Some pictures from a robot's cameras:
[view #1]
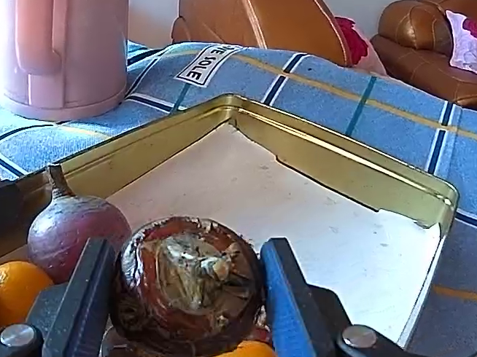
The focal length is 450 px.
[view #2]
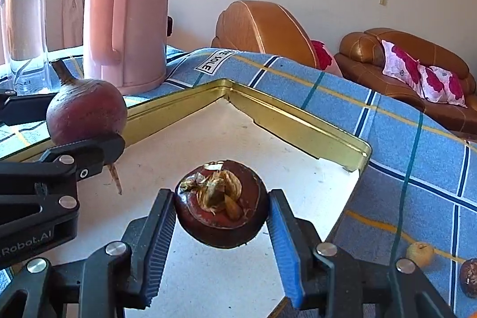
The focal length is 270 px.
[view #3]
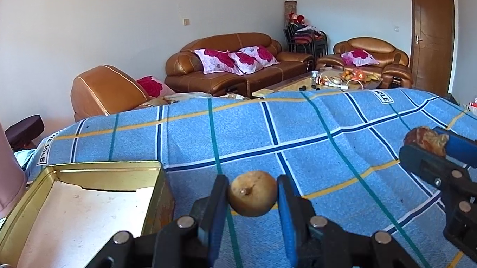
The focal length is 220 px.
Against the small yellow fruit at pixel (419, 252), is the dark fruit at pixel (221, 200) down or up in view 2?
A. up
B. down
A. up
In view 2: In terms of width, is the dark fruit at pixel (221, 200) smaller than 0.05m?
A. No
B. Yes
B. Yes
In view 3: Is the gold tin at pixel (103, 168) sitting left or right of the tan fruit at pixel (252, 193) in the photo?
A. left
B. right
A. left
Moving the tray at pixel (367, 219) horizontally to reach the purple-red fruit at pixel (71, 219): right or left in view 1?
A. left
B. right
A. left
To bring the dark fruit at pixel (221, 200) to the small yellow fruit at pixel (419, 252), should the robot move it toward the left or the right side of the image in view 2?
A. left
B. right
B. right
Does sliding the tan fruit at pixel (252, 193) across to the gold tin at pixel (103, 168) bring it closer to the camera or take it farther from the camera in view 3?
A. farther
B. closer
A. farther
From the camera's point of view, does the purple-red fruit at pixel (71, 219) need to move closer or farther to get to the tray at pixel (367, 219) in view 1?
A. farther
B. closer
A. farther
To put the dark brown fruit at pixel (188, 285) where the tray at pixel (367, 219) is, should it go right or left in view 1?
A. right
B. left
A. right
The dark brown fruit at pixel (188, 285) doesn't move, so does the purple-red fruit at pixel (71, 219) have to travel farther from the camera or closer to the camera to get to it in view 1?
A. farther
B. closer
B. closer
